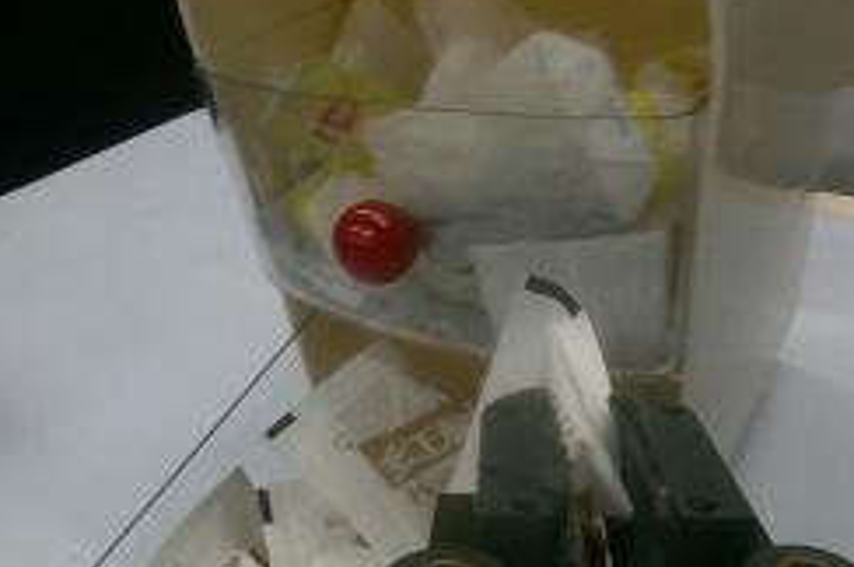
The depth at the red knob seen at 372,243 is 15 centimetres.
The Euclidean distance from the red knob seen at 372,243 to the white sachet seen at 551,341 measures 5 centimetres.
